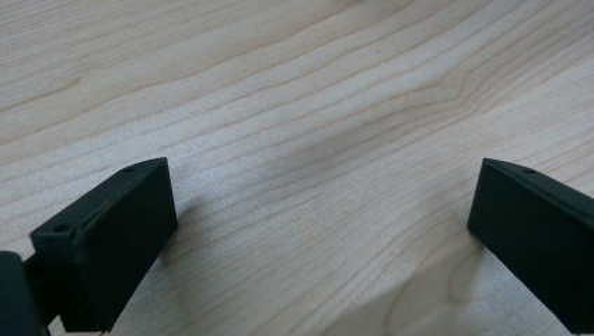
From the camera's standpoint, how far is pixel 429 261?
0.108m

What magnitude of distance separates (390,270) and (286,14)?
13.5cm

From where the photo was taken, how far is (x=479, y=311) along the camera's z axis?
3.99 inches

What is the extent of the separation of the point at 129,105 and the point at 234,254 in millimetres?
83

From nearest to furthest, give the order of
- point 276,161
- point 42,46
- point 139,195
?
point 139,195, point 276,161, point 42,46

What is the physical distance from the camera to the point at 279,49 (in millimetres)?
150

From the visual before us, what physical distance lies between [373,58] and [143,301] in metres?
0.142

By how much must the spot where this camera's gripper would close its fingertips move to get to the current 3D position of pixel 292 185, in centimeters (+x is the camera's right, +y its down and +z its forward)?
(-1.2, 0.0, 0.7)

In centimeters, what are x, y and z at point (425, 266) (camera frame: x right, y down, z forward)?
(4.6, 3.5, 10.7)

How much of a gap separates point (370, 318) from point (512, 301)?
49 millimetres

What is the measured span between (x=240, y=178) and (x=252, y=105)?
0.116ft

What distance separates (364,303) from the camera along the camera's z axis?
0.102 metres

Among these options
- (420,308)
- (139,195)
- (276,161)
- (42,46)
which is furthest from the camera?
(42,46)

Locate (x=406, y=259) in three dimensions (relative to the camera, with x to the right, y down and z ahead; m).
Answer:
(0.040, 0.033, 0.108)

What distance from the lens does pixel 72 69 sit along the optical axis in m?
0.143

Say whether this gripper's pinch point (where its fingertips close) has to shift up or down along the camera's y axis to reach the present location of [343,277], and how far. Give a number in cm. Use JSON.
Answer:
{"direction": "down", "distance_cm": 3.2}

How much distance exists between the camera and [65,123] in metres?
0.130

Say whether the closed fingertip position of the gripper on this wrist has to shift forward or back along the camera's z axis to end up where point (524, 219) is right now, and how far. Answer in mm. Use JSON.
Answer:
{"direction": "back", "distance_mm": 40}

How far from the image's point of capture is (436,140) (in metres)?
0.129

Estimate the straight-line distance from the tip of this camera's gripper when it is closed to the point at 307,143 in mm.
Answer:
23

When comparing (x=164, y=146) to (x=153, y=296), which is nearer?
(x=153, y=296)

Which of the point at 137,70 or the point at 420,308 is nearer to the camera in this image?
the point at 420,308

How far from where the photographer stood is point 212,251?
0.356 feet

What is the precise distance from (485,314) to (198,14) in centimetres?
18.4

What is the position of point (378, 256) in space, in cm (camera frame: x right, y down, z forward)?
(3.0, 3.2, 10.8)

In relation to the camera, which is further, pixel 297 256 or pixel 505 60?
pixel 505 60

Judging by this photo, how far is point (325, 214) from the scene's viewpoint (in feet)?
0.377
